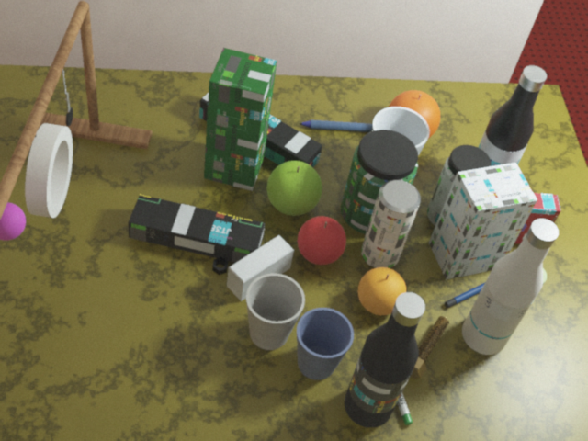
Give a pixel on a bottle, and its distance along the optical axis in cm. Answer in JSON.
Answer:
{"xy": [385, 365], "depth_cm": 93.7}

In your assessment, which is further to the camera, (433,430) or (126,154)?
(126,154)

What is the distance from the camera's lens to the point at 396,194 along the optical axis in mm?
1100

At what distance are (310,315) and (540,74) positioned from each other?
1.394 feet

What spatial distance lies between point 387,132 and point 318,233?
0.534 ft

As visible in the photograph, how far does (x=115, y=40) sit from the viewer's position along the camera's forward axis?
1558mm

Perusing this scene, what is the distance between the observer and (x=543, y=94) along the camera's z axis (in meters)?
1.44

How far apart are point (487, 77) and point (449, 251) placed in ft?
2.09

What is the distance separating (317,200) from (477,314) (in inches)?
10.51

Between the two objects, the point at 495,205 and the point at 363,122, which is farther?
the point at 363,122

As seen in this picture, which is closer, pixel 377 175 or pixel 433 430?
pixel 433 430

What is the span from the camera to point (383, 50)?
1.62 meters

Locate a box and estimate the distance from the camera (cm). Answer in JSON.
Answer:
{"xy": [480, 219], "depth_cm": 109.1}

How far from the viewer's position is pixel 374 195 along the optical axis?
3.776 ft

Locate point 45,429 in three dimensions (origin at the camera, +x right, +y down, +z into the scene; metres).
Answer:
(-0.283, 0.238, 1.003)

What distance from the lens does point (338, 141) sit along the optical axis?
52.22 inches

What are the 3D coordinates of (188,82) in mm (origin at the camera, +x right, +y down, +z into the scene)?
(-163, -214, 1364)

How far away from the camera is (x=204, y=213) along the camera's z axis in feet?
3.84

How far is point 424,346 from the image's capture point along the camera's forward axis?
1105 millimetres
